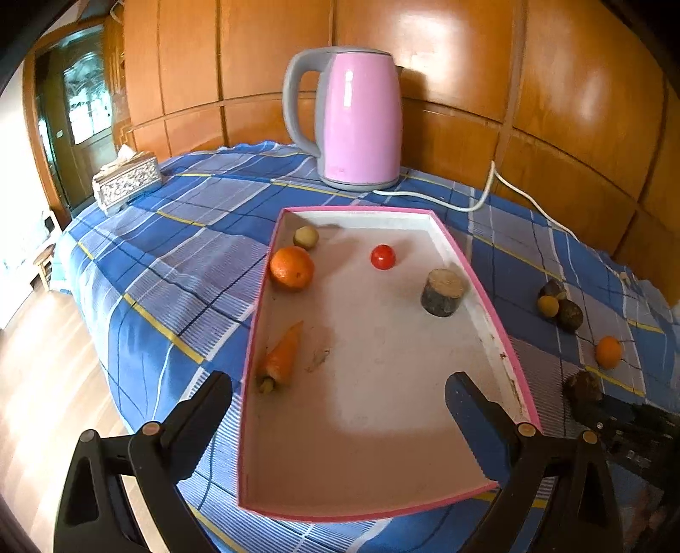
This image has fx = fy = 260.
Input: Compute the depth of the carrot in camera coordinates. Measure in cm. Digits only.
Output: 17.1
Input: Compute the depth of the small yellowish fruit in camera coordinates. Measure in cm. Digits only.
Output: 26.9
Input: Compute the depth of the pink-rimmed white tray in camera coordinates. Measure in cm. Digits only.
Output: 20.8
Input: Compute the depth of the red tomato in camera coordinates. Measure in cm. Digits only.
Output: 24.8
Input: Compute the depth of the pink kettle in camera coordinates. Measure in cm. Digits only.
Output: 31.8
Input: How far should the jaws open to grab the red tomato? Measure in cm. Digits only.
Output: 2.6
